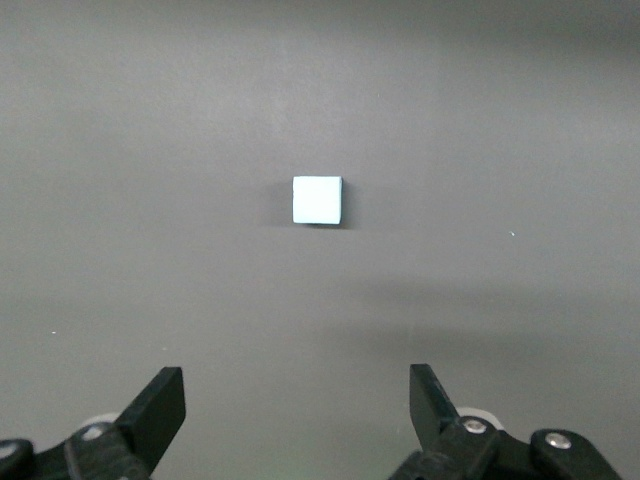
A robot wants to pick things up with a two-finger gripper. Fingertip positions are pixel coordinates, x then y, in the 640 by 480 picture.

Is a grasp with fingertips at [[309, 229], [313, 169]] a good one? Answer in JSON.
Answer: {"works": true}

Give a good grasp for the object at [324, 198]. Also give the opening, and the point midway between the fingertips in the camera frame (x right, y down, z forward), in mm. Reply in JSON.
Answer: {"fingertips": [[288, 199], [349, 199]], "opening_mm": 82, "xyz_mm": [-6, -61, 528]}

